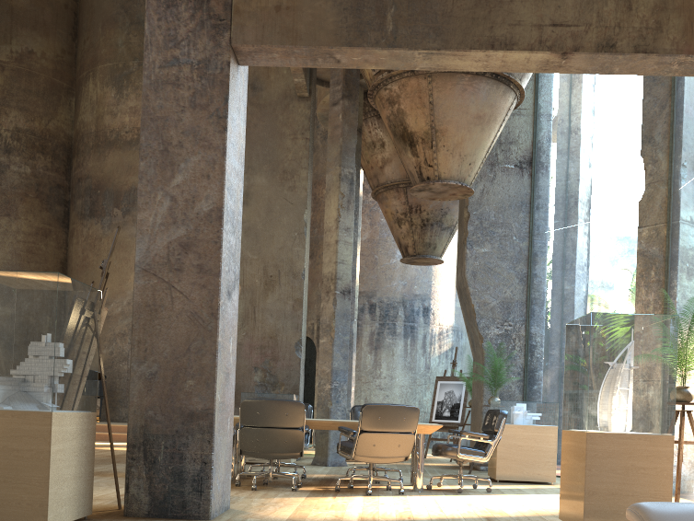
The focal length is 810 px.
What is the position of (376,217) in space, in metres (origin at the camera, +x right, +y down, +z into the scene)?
(0.71, -0.98, 19.52)

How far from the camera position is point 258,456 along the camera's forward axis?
7678 millimetres

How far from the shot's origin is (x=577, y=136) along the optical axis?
2814 cm

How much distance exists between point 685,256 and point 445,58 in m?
21.6

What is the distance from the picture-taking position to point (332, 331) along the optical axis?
11703mm

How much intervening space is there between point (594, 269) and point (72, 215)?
920 inches

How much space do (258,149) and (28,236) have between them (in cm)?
1000

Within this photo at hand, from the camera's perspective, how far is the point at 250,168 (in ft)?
43.0

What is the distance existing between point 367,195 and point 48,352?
1440 cm

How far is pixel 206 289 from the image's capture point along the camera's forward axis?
5698 mm

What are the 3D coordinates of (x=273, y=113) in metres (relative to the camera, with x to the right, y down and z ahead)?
(-1.14, -2.25, 13.25)

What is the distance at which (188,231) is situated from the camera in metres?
5.78

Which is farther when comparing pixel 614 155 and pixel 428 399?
pixel 428 399

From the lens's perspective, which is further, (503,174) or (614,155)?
(614,155)

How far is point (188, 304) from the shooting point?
18.6ft

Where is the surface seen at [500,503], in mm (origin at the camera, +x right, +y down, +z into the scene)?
(1433, 2238, 7280)

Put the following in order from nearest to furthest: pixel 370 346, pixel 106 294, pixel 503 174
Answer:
1. pixel 106 294
2. pixel 503 174
3. pixel 370 346

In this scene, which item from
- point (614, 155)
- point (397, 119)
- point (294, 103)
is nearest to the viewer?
point (397, 119)

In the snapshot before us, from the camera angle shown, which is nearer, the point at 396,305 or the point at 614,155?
the point at 614,155

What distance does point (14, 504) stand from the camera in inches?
180

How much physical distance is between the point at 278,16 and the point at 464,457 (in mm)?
4589

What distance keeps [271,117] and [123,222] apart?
785cm

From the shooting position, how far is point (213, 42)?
237 inches
